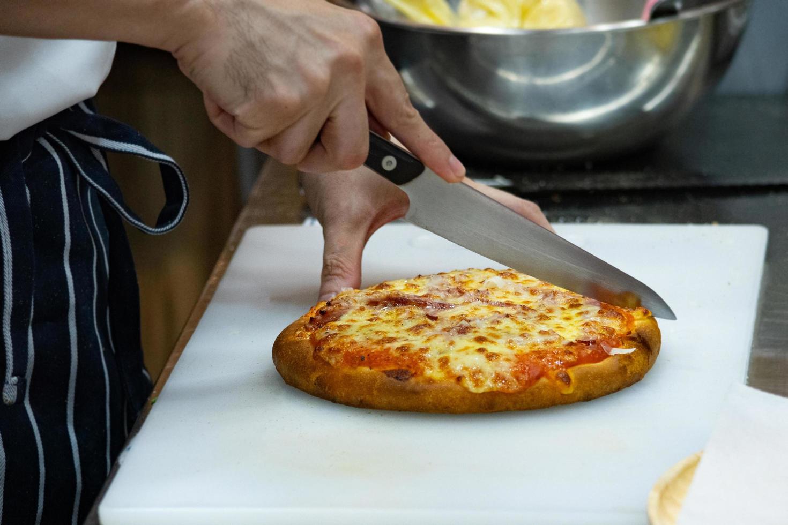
Query: What's the depth of the kitchen knife at (504,234) in this frame? Use a full sentence.
Result: The camera depth at the kitchen knife at (504,234) is 858 mm.
Query: In the actual world, the pizza at (465,344) is how far from the kitchen knife at (504,234)? Use a full sentence.
Result: Measured point to point, the pizza at (465,344) and the kitchen knife at (504,234) are 89 mm apart.
Query: Which has the lower depth value, the pizza at (465,344) or the surface at (297,239)? Use a full sentence.
Result: Of the pizza at (465,344) and the surface at (297,239), nearest the camera position is the pizza at (465,344).
Query: Could you work out the distance between the surface at (607,70) and the surface at (297,239)? Use a full sentence.
Result: The real-world distance between the surface at (607,70) and the surface at (297,239) is approximately 276 mm.
Query: If I'm looking through this camera, how far away is the surface at (603,426)? Use a full sentence.
Result: In this image, the depth of the surface at (603,426) is roughly 766 mm.
Query: Give me the depth of the surface at (607,70). Use a full sentence.
Result: The surface at (607,70) sits 1099 mm from the camera.
